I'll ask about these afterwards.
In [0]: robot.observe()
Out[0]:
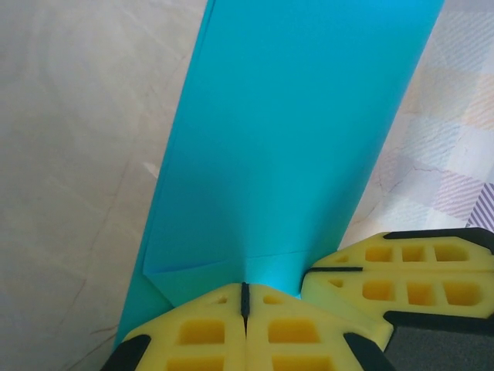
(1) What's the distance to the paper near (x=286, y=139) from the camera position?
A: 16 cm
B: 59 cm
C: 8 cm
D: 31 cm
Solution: C
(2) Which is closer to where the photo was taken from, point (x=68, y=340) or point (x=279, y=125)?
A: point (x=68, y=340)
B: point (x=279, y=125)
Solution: A
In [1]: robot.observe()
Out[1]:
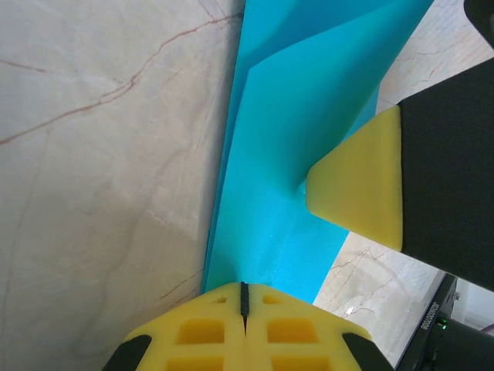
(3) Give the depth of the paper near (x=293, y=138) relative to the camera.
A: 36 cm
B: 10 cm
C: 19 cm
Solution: B
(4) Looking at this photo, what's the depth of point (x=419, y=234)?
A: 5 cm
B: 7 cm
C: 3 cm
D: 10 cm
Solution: B
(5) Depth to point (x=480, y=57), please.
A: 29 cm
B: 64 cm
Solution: A
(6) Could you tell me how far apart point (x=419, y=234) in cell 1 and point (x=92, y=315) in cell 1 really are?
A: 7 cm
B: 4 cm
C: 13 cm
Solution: A
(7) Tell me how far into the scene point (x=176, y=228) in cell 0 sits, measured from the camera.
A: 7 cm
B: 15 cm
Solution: A
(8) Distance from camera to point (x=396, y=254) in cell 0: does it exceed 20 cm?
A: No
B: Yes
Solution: A
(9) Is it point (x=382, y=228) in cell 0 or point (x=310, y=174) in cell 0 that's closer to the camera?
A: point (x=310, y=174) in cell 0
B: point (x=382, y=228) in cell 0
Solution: A
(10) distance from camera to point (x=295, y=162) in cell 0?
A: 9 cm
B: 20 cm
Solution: A
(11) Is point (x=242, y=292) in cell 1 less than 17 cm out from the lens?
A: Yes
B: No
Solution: A
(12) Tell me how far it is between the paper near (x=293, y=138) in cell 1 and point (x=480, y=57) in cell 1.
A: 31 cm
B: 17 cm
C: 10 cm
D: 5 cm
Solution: A
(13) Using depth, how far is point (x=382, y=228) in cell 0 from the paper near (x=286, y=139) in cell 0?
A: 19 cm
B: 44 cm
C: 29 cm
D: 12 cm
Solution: D
